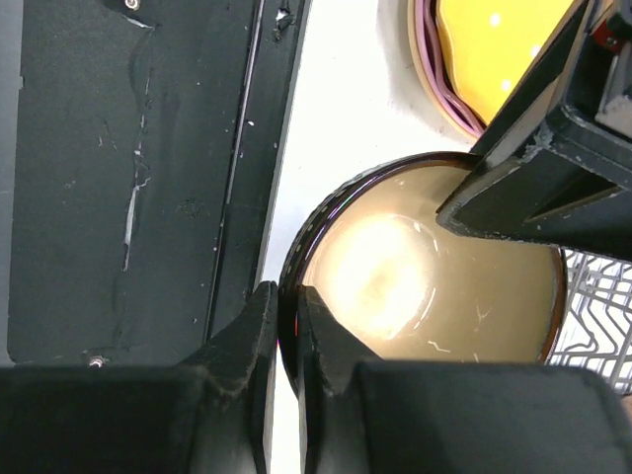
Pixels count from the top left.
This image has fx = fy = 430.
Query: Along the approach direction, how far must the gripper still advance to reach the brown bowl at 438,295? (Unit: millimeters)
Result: 16
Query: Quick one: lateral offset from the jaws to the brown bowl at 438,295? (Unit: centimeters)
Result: right by 6.4
